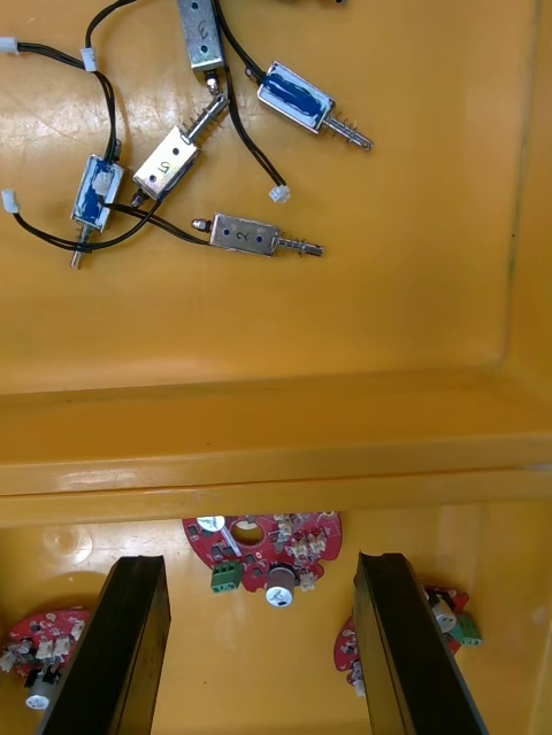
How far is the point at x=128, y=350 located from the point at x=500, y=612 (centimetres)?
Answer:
Estimated: 25.6 centimetres.
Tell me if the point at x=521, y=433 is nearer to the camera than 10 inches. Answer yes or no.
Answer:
Yes.
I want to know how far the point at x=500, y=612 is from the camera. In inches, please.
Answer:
10.1 inches or so.
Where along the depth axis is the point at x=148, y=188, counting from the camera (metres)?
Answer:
I'd say 0.196 metres.
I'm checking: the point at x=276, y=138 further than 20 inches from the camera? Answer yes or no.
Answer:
No.
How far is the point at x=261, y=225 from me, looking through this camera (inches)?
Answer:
The point at x=261, y=225 sits about 8.0 inches away.
